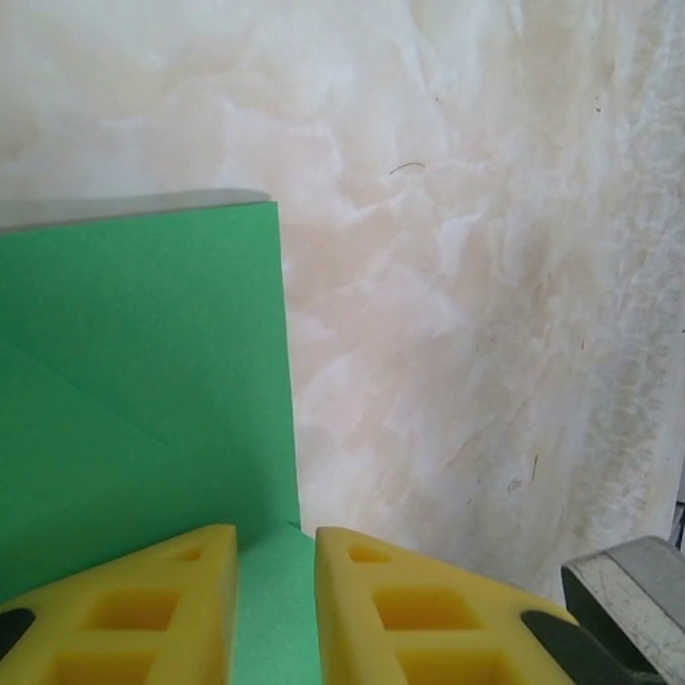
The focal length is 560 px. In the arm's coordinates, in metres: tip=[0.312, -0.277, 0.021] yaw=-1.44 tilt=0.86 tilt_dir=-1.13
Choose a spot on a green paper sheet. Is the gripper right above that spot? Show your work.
Green paper sheet: pixel (54, 400)
Where the gripper would land: (254, 540)
Error right in the picture ~ -0.033 m
Error up in the picture ~ 0.033 m
Picture right, in the arm's axes = (cos(yaw), sin(yaw)) = (cos(-1.44), sin(-1.44)) = (0.130, -0.991)
Picture up, in the arm's axes = (-sin(yaw), cos(yaw)) = (0.991, 0.130)
Move = error right * picture right + error up * picture up = -0.033 * (0.130, -0.991) + 0.033 * (0.991, 0.130) = (0.028, 0.037) m
New position = tip + move = (0.312, -0.277) + (0.028, 0.037) = (0.340, -0.240) m
Length of the move = sqrt(0.028**2 + 0.037**2) = 0.046 m
Lined up (within 0.02 m)? 0.046 >= 0.02, so no
